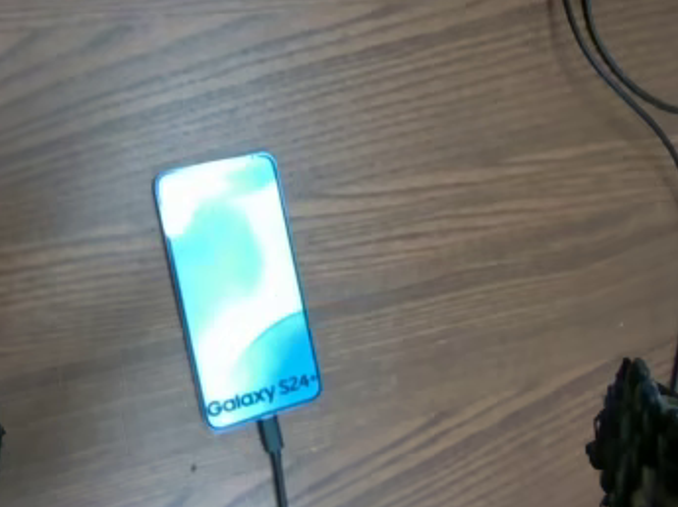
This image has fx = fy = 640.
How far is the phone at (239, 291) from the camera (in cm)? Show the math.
Physical span ≈ 15.9 cm
Edge pixels: (211, 161), (266, 414)
Span in pixels = √((266 - 211)² + (414 - 161)²) = 259 px
Depth = focal length · physical span / span in pixels = 640 · 15.9 / 259 = 39.3 cm
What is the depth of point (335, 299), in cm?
41.8
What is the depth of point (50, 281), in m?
0.363
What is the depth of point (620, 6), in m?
0.512
